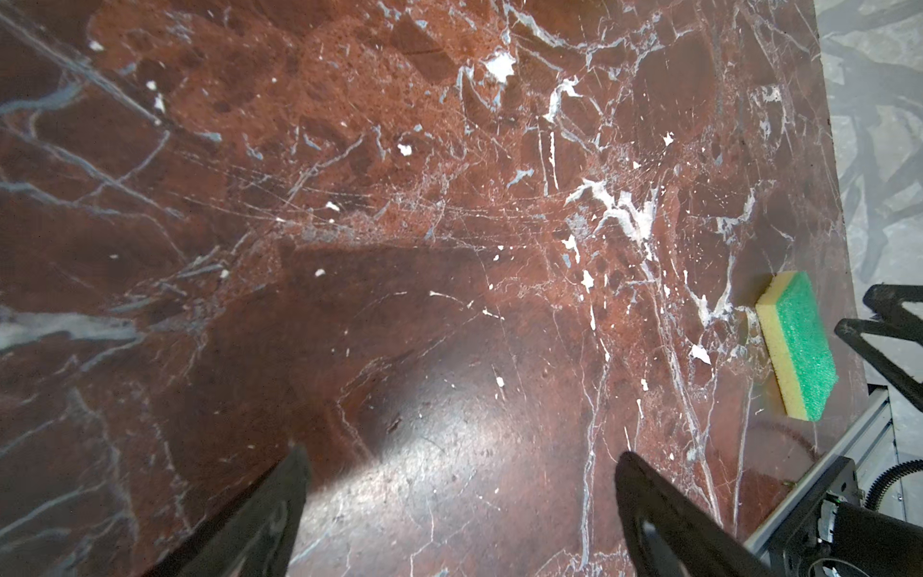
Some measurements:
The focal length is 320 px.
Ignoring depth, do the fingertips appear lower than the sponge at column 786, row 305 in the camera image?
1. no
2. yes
2
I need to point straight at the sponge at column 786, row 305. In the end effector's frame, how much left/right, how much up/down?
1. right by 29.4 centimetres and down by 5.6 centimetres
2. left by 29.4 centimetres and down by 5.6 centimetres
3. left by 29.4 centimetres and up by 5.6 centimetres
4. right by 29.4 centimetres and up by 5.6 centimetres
1
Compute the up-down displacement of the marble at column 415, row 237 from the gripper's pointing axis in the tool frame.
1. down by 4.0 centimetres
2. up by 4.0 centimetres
2
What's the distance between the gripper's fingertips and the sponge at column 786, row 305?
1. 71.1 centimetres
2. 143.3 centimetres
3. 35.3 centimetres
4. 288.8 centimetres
3
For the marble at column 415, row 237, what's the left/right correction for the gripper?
left by 2.0 centimetres
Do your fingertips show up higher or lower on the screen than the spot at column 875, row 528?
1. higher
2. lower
1
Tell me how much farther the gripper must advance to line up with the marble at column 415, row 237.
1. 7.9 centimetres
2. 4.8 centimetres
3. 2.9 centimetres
1
